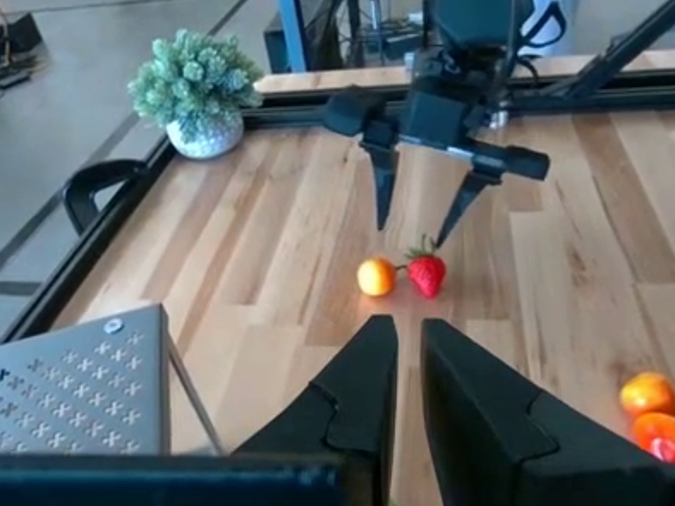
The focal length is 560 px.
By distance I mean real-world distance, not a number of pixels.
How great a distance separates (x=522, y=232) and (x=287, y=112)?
373 mm

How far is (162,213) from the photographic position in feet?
2.060

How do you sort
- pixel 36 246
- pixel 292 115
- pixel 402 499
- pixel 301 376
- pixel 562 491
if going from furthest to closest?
pixel 36 246 → pixel 292 115 → pixel 301 376 → pixel 402 499 → pixel 562 491

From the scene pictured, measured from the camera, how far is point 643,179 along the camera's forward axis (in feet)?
1.800

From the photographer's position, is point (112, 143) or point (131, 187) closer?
point (131, 187)

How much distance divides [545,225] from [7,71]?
442.2 centimetres

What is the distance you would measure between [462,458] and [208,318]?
1.409ft

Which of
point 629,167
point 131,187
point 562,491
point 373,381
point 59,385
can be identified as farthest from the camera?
point 131,187

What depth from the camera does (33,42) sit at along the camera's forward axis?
4.296 metres

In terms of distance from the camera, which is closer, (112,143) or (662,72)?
(662,72)

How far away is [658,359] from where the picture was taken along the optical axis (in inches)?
15.08

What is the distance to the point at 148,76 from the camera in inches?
25.08

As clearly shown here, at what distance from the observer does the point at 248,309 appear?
0.486 meters

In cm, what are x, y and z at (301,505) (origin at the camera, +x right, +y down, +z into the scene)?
(-0.2, 1.6, 3.5)

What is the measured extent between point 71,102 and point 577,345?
3.644m

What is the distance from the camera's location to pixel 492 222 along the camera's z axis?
0.532 m

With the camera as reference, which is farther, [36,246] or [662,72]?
[36,246]

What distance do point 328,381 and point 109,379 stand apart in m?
0.215

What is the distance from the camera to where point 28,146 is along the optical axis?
3.016 metres

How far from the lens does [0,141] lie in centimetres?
313.0

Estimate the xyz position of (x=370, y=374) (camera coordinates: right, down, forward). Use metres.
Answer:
(0.005, 0.017, 0.079)

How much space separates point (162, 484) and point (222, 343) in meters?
0.436

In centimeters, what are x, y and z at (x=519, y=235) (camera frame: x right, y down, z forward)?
(16.9, -1.6, 51.0)
